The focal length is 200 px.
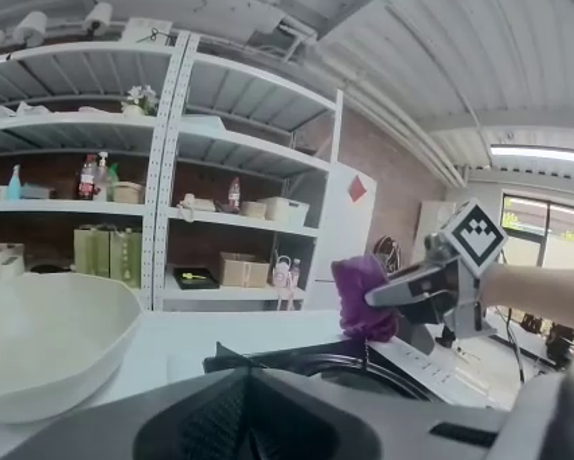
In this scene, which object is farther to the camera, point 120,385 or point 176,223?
point 176,223

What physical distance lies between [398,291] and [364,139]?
268.8 centimetres

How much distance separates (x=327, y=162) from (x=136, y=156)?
135.8 centimetres

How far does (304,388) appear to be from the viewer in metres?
0.07

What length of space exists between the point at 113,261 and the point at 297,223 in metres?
1.09

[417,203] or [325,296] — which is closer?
[325,296]

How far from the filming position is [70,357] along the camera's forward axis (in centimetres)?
15.3

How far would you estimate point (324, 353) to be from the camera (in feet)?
0.68

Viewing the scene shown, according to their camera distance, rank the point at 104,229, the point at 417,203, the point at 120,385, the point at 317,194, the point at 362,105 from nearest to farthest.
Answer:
the point at 120,385
the point at 104,229
the point at 317,194
the point at 362,105
the point at 417,203

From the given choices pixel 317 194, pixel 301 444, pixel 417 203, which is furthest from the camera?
pixel 417 203

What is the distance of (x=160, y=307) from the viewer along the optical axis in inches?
33.97

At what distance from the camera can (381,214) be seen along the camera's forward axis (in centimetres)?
275.0

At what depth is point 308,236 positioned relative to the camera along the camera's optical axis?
4.787 ft

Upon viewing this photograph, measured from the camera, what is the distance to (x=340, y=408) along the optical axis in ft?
0.18

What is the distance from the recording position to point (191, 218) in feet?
3.03

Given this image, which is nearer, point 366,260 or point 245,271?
point 366,260

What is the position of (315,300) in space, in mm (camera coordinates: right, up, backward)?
(228, -528, -1501)

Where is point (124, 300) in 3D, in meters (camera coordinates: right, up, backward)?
(-0.249, -0.102, -0.236)

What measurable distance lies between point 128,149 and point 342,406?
172.1 cm

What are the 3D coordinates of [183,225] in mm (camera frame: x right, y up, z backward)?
(-809, 61, -1484)

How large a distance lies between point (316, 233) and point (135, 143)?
129.4 cm

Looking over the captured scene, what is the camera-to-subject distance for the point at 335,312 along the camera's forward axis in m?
0.59

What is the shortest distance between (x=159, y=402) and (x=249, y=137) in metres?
1.16
